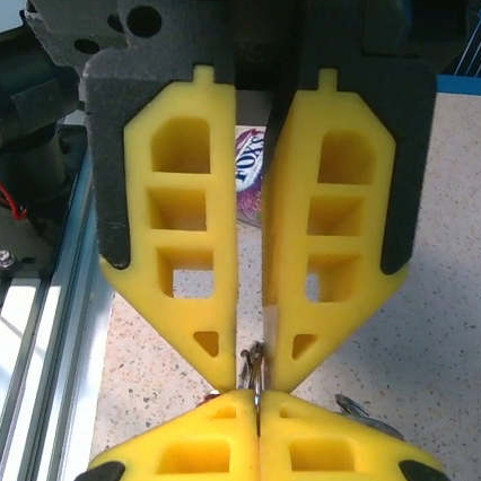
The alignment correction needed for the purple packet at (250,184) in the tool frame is 6 mm to the left and 57 mm down.
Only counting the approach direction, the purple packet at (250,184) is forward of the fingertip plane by 331 mm.
